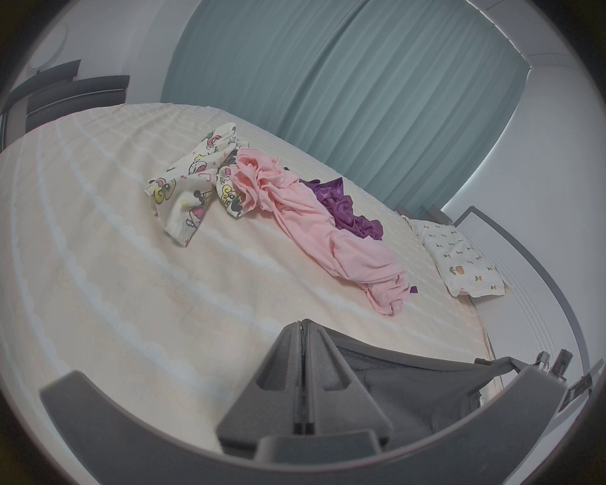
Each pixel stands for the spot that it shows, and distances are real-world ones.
Operator: Any idea how far the spot at (417, 163) is from the spot at (307, 224)?
Robot: 141.7 cm.
Operator: How far from the camera would you say the spot at (185, 323) is?
Robot: 12.1 cm.
Operator: Which of the spot at (360, 294) or the spot at (198, 371) is the shorter distance from the camera?
Robot: The spot at (198, 371).
Operator: At what distance from the camera does the spot at (276, 206) appear?
Robot: 30.1 cm.
Operator: What is the direct line distance between the spot at (360, 294) and the spot at (276, 206)?
Robot: 22.1 cm.
Operator: i need the depth for the spot at (417, 163)
Robot: 112.5 cm.
Operator: Check whether the distance from the camera to the spot at (307, 224) exceeds 50 cm.
Robot: Nope.
Operator: Give the depth of the spot at (361, 133) relative to the camera.
Robot: 111.1 cm.
